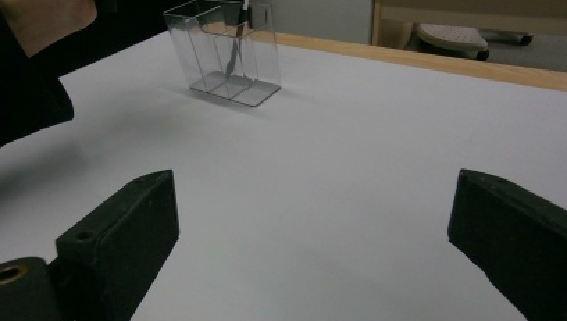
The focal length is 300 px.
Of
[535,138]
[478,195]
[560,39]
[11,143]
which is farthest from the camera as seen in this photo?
[560,39]

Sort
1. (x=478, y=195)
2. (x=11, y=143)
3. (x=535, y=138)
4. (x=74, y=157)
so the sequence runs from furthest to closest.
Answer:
(x=11, y=143)
(x=74, y=157)
(x=535, y=138)
(x=478, y=195)

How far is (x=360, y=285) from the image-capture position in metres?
0.193

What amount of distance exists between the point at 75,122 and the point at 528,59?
2013mm

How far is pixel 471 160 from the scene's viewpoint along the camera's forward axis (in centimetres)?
26.4

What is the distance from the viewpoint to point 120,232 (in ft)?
0.214

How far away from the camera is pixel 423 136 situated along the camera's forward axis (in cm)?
29.5

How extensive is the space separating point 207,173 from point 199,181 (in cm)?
1.2

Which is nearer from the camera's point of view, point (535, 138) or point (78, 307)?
point (78, 307)

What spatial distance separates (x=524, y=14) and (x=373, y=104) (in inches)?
46.84

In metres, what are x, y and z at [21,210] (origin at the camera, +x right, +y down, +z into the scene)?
(-0.242, 0.046, 0.279)

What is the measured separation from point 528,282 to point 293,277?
0.150m

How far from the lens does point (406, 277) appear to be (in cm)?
19.3

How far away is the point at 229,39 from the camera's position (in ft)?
1.053

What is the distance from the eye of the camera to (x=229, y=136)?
330 mm

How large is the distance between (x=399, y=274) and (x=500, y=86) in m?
0.282

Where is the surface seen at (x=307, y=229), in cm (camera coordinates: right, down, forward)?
(1.9, 5.3, 22.9)

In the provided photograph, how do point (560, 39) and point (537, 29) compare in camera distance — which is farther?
point (560, 39)

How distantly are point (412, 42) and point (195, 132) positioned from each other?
1.906 meters

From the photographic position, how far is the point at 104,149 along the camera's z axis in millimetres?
340

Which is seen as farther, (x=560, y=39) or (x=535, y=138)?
(x=560, y=39)

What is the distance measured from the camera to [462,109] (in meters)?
0.322

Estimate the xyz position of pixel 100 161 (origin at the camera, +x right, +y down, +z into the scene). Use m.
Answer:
(-0.195, 0.001, 0.323)
